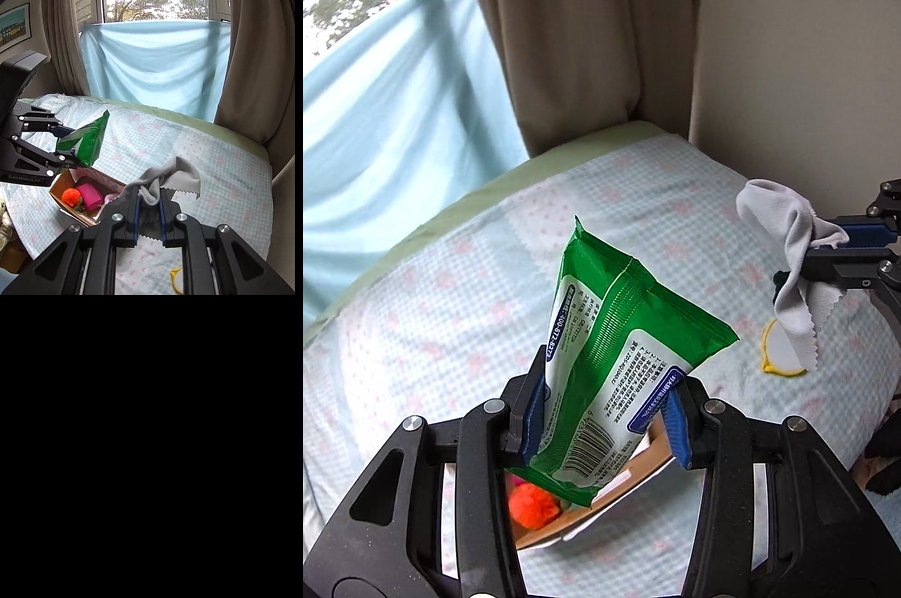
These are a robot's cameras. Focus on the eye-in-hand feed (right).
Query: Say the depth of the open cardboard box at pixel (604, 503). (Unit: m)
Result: 0.280 metres
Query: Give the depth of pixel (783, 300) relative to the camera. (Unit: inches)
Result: 5.2 inches
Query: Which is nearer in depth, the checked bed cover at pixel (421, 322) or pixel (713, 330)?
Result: pixel (713, 330)
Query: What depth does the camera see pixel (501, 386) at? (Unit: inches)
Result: 17.8 inches
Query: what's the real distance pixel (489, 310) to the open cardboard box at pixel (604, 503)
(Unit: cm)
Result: 39.3 centimetres
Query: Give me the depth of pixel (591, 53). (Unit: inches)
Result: 20.0 inches
